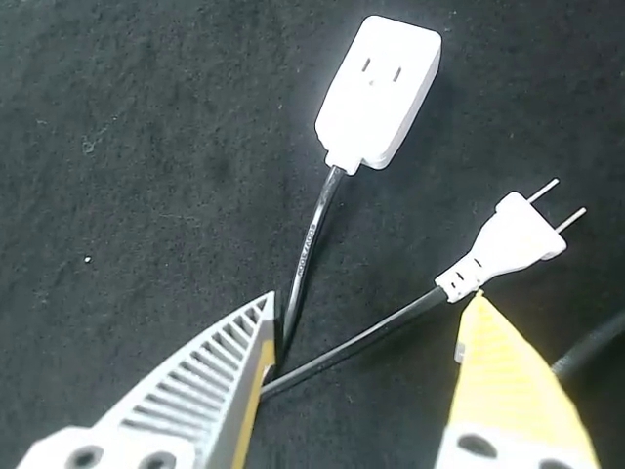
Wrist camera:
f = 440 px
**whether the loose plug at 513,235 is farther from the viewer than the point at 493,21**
no

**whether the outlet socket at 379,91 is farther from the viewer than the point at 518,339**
yes

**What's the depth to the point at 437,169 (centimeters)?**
approx. 16.4 centimeters

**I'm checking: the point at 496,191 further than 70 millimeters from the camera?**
yes

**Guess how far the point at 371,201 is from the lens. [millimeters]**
approx. 167 millimeters

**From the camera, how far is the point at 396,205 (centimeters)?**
approx. 16.4 centimeters

